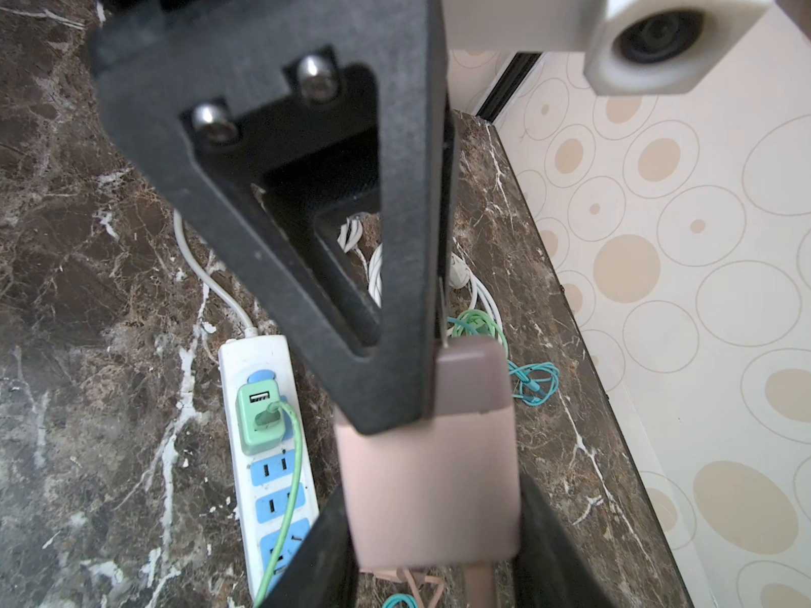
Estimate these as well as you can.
Q1. Suppose the white power strip moved straight down the image without any sideways drift. Would it end up in the right half of the frame?
A1. no

Q2. Seen from the wrist camera, if a straight sideways move brings the gripper against the white power strip, which side of the white power strip, left or right, stays untouched?
A2. left

